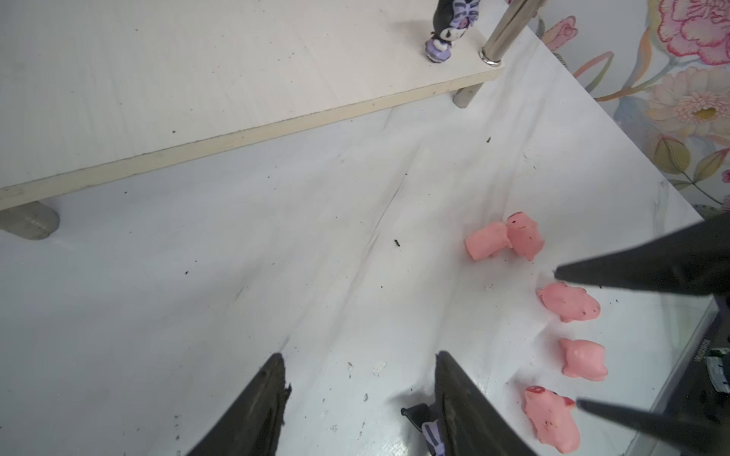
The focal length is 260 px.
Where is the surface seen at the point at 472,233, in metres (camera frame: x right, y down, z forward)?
(0.126, 0.013, 0.291)

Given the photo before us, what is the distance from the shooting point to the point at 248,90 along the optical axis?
20.7 centimetres

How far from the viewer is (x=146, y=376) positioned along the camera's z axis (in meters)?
0.175

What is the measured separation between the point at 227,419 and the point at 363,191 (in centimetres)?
22.8

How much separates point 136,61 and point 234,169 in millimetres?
97

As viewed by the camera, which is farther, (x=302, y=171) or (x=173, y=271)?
(x=302, y=171)

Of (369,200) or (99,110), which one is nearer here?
(99,110)

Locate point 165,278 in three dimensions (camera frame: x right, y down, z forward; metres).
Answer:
(-0.153, 0.042, 0.200)

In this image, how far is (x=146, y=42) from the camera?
0.656 feet

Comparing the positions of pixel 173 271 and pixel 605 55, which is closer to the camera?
pixel 173 271

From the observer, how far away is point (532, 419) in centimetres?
22.3

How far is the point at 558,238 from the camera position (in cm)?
32.2

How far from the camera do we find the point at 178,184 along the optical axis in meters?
0.230

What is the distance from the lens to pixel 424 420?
18.7 cm

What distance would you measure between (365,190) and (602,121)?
0.485m

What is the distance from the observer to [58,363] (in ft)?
0.547

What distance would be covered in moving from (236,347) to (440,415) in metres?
0.164

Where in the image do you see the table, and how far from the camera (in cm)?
(276, 237), 23.4 cm
